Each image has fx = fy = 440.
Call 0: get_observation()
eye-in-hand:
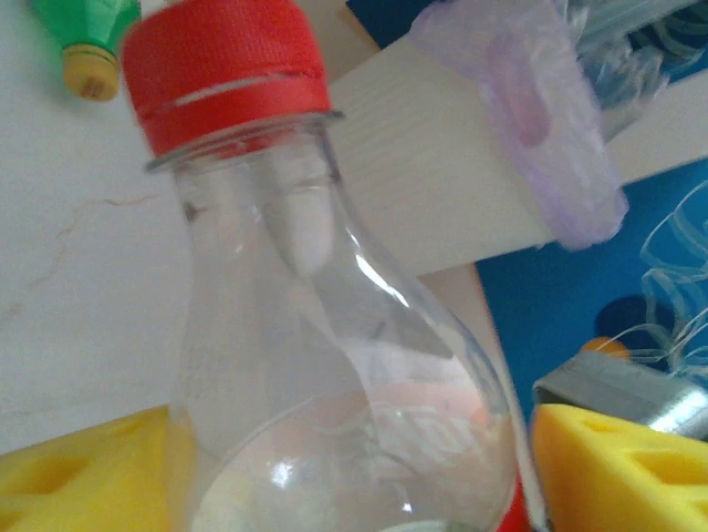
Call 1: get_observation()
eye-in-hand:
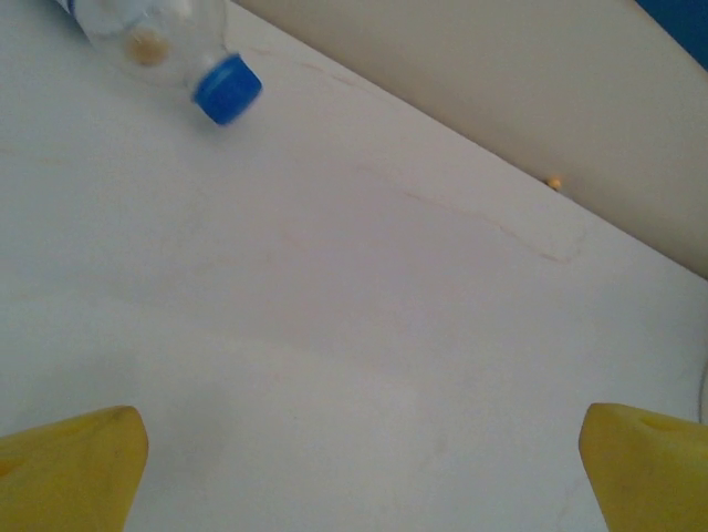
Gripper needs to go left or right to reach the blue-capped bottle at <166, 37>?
left

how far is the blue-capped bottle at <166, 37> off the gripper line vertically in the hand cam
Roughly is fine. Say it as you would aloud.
eighty millimetres up

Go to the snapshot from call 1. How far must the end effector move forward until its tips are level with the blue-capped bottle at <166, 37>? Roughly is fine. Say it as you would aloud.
one hundred forty-five millimetres

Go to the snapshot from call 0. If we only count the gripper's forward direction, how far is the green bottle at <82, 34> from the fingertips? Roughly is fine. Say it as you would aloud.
two hundred twenty-six millimetres

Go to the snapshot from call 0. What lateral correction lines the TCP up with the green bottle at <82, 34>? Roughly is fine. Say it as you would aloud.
one hundred sixty-nine millimetres left

